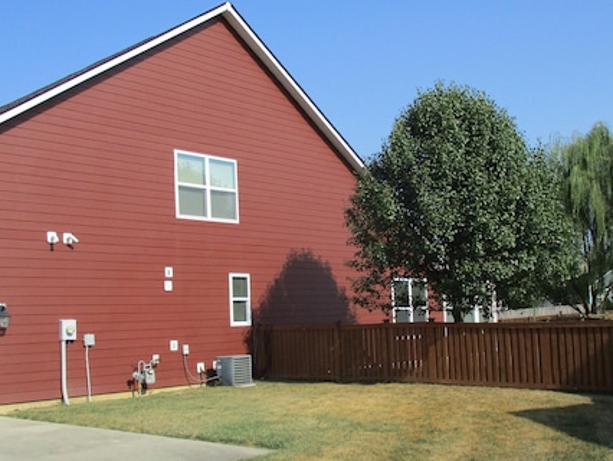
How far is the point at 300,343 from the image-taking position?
16500 mm

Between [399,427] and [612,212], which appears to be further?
[612,212]

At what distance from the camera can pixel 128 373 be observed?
1479 centimetres

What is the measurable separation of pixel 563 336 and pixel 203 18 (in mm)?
10522

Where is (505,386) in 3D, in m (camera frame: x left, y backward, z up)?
(-3.60, -13.00, -2.82)

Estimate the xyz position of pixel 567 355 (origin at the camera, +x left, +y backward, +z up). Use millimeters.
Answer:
(-4506, -12389, -2144)

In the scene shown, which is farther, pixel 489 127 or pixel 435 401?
pixel 489 127

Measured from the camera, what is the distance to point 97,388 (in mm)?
14245

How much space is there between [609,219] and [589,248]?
1.00 metres

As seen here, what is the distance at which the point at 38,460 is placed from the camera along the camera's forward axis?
321 inches

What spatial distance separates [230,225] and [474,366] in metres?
6.62

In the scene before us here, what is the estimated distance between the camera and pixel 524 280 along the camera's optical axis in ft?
48.0

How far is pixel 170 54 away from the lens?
651 inches

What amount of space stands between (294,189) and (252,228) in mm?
1826

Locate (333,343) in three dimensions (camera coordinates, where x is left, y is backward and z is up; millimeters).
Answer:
(-580, -15878, -2463)

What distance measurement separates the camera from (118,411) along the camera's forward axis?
11968mm

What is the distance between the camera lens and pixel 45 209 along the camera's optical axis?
45.8 ft

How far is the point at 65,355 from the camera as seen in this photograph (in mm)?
13850

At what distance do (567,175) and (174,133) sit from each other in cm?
1150

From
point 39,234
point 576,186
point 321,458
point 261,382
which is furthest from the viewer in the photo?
point 576,186

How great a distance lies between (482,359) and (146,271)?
705cm

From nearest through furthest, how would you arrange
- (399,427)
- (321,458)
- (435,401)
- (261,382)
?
(321,458)
(399,427)
(435,401)
(261,382)

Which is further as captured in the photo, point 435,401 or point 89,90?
point 89,90
